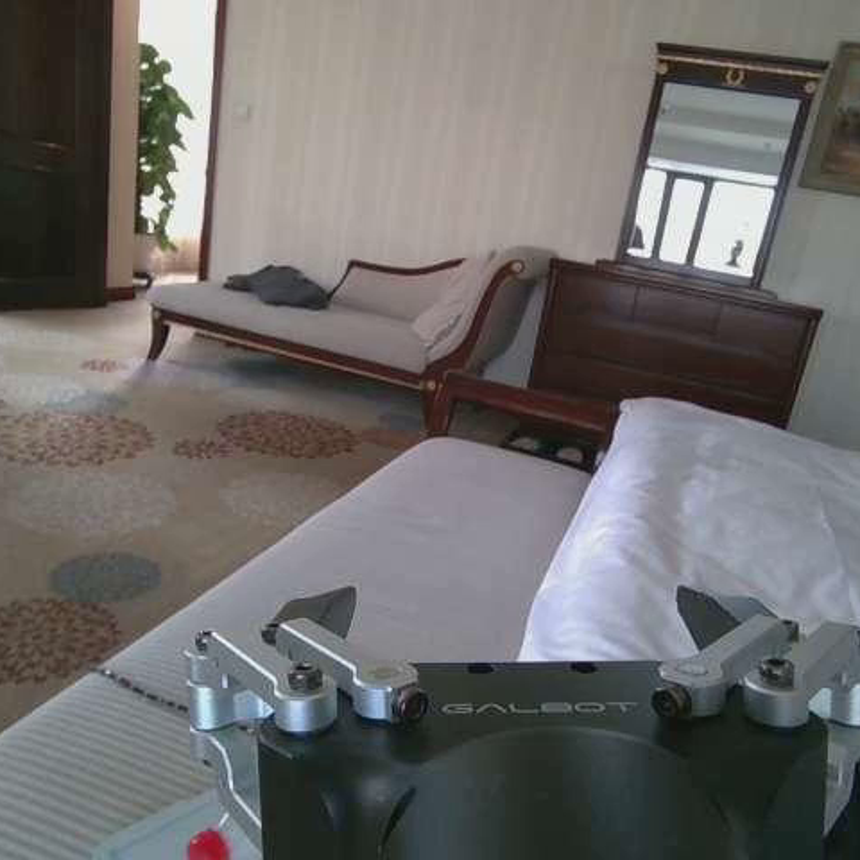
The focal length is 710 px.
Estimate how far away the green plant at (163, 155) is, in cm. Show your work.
Actual size ≈ 127.8 cm
Opposite edges: (162, 248), (166, 59)
Apparent size = √((166 - 162)² + (248 - 59)²) = 189 px
Distance = focal length × actual size / apparent size = 710 × 127.8 / 189 = 480.1 cm
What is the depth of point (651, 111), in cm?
325.1
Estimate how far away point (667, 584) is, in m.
0.796
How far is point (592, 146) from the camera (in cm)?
341.8
